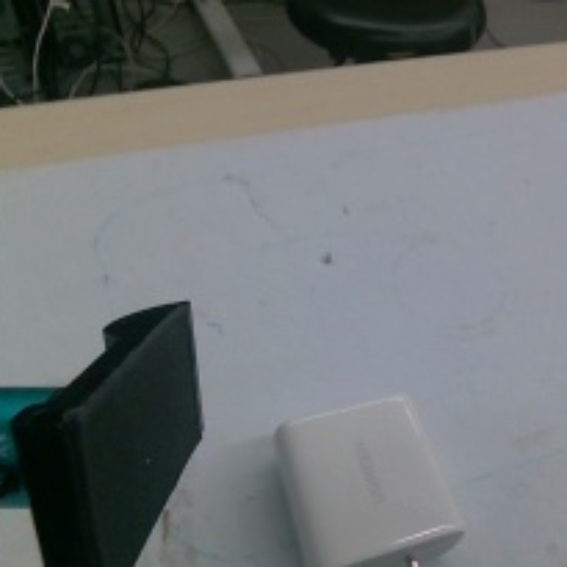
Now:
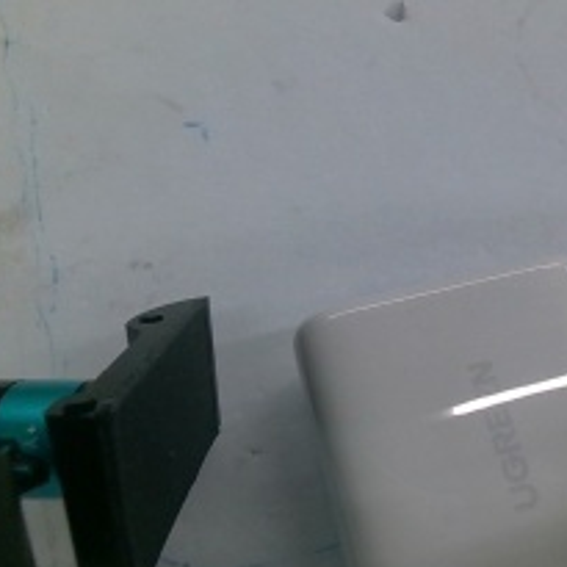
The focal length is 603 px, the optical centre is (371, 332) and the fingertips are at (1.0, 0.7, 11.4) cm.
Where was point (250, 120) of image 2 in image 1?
[245, 322]
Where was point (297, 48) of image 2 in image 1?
[271, 280]
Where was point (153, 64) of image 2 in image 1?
[189, 291]
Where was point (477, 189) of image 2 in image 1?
[369, 357]
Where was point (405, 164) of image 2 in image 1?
[331, 345]
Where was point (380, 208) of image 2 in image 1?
[317, 369]
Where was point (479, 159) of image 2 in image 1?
[371, 341]
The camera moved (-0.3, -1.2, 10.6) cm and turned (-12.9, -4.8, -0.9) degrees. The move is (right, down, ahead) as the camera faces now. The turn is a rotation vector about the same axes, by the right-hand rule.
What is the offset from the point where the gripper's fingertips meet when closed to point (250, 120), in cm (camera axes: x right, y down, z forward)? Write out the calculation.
In image 1: (245, 322)
Lens distortion: small
With the camera's turn undone = (245, 322) rotated by (12.9, 4.8, 0.9) degrees = (295, 183)
Disparity in y = 183 - 120 = 63 px
Pixels from centre = 183 - 332 = -149 px
Depth = (focal length * move down - pixels from centre * move ahead) / disparity = (603 * (-1.2) - (-149) * 10.6) / 63 = (-723.6 - (-1579.4)) / 63 = 855.8 / 63 = 13.6 cm
Right of the camera = (x - centre x) * depth / focal length = (250 - 371) * 13.6 / 603 = -2.7 cm
Down from the camera = (y - centre y) * depth / focal length = (120 - 332) * 13.6 / 603 = -4.8 cm
From the fingertips = (right, down, depth) - fingertips = (-2.7, -4.8, 13.6) - (1.0, 0.7, 11.4) = (-3.7, -5.5, 2.2) cm
Between the fingers? no
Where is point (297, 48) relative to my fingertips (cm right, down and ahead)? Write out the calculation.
In image 1: (271, 280)
Lens distortion: small
With the camera's turn undone = (271, 280) rotated by (12.9, 4.8, 0.9) degrees = (321, 138)
Disparity in y = 138 - 48 = 90 px
Pixels from centre = 138 - 332 = -194 px
Depth = (focal length * move down - pixels from centre * move ahead) / disparity = (603 * (-1.2) - (-194) * 10.6) / 90 = (-723.6 - (-2056.4)) / 90 = 1332.8 / 90 = 14.8 cm
Right of the camera = (x - centre x) * depth / focal length = (297 - 371) * 14.8 / 603 = -1.8 cm
Down from the camera = (y - centre y) * depth / focal length = (48 - 332) * 14.8 / 603 = -7.0 cm
From the fingertips = (right, down, depth) - fingertips = (-1.8, -7.0, 14.8) - (1.0, 0.7, 11.4) = (-2.8, -7.7, 3.4) cm
Between the fingers? no
